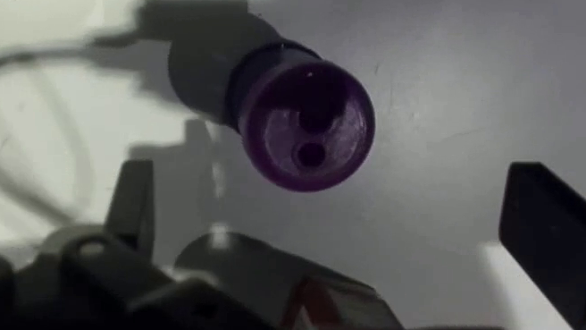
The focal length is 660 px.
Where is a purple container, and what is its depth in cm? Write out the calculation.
Pixel: (301, 114)
Opposite edges: (263, 174), (330, 63)
Apparent size = sqrt((330 - 263)^2 + (174 - 63)^2) = 130 px
True size ≈ 4.5 cm
Depth = focal length * true size / apparent size = 660 * 4.5 / 130 = 22.8 cm
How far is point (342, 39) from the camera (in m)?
0.273
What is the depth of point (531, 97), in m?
0.285
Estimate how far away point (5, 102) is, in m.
0.269
